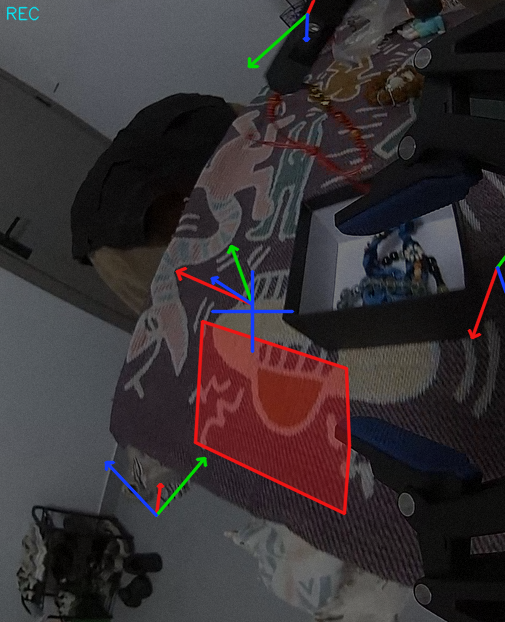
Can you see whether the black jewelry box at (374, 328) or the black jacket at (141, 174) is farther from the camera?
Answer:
the black jacket
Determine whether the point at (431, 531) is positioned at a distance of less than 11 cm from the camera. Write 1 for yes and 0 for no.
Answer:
1
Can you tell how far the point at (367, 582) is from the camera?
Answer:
29.6 cm
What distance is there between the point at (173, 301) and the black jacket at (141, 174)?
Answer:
37.0 cm
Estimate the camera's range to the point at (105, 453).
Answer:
149.9 cm
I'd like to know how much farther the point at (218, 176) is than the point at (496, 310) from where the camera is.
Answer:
29.8 cm
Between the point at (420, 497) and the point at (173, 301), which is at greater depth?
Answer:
the point at (173, 301)
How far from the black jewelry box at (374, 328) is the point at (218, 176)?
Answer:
36.8 cm
